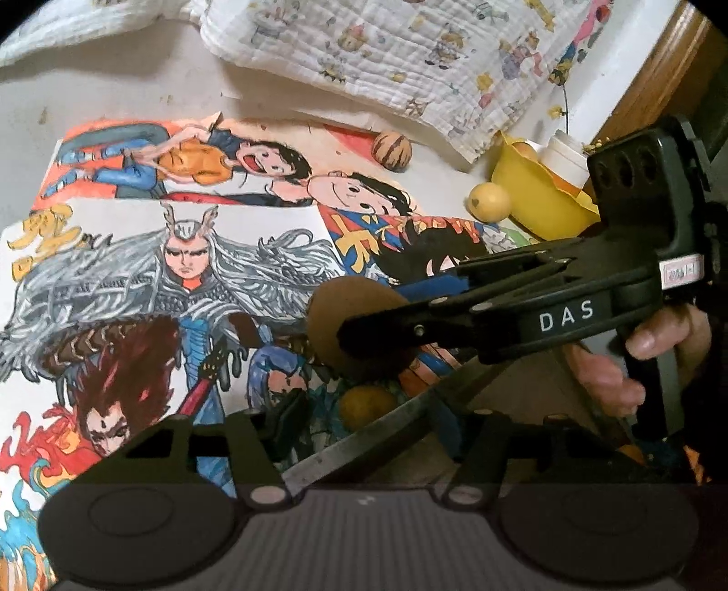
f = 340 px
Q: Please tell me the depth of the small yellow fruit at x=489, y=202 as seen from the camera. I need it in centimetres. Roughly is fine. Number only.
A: 39
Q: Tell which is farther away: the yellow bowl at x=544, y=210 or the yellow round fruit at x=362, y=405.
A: yellow bowl
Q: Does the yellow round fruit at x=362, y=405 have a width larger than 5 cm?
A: No
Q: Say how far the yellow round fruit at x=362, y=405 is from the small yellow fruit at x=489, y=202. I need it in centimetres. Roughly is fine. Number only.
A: 33
